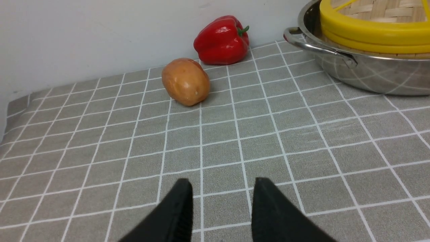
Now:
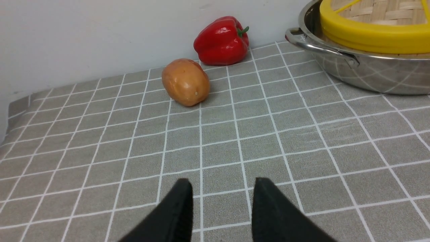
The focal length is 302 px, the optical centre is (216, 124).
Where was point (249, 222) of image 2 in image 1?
[249, 222]
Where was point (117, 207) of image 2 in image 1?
[117, 207]
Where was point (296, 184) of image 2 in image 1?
[297, 184]
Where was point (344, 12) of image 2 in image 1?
[344, 10]
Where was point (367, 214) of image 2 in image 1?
[368, 214]
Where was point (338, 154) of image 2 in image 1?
[339, 154]
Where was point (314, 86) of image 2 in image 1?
[315, 86]
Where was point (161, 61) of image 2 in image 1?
[161, 61]
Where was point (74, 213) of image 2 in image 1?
[74, 213]
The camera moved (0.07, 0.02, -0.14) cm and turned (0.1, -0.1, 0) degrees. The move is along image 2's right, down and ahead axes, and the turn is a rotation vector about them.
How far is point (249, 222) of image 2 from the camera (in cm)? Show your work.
Match in image 1: (249, 222)
Lens distortion: small
Corrected for the turn = (249, 222) rotated by (-0.1, 0.1, 0) degrees = (250, 223)
Disparity in x = 250 - 249 = 1 px, too small to triangulate
Depth by eye ≈ 27.0 cm
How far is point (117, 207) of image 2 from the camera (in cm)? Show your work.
Match in image 1: (117, 207)
Lens distortion: small
Corrected for the turn = (117, 207) rotated by (-0.1, 0.1, 0) degrees = (118, 208)
Disparity in x = 118 - 117 = 1 px, too small to triangulate
Depth by eye ≈ 31.2 cm
